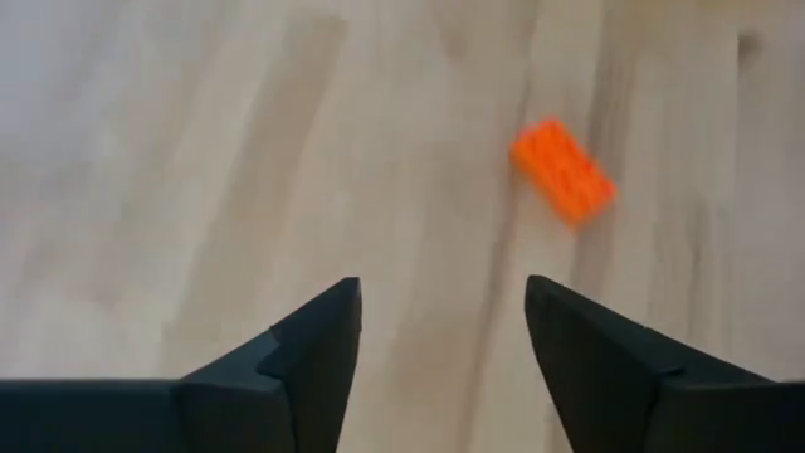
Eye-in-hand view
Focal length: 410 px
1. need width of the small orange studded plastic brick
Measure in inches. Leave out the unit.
1.3
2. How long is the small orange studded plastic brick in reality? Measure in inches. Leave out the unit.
2.6
